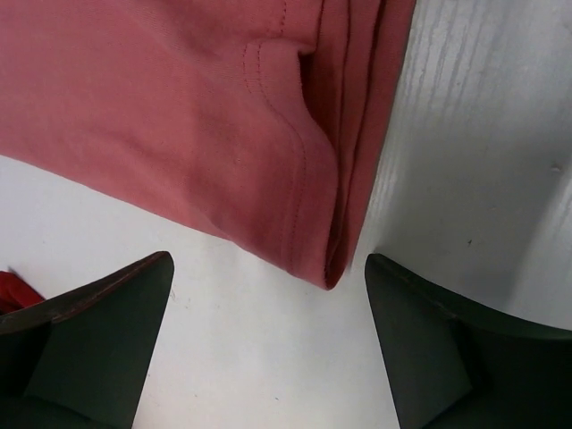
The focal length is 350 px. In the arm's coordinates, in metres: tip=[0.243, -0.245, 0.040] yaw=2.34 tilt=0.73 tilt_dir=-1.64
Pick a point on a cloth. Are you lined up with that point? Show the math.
Cloth: pixel (229, 116)
Where the gripper would land if lowered straight down: (282, 250)
Offset right in the picture ≈ -0.030 m
Offset up in the picture ≈ 0.057 m
Picture right, in the arm's axes = (cos(yaw), sin(yaw)) = (cos(2.34), sin(2.34)) = (-0.696, 0.718)
Picture up, in the arm's axes = (-sin(yaw), cos(yaw)) = (-0.718, -0.696)
Move = offset right * picture right + offset up * picture up = -0.030 * (-0.696, 0.718) + 0.057 * (-0.718, -0.696) = (-0.020, -0.061) m
Goal = tip + move = (0.243, -0.245) + (-0.020, -0.061) = (0.223, -0.306) m
Distance to move = sqrt((-0.020)^2 + (-0.061)^2) = 0.064 m
Lined up (within 0.02 m)? 0.064 >= 0.02, so no
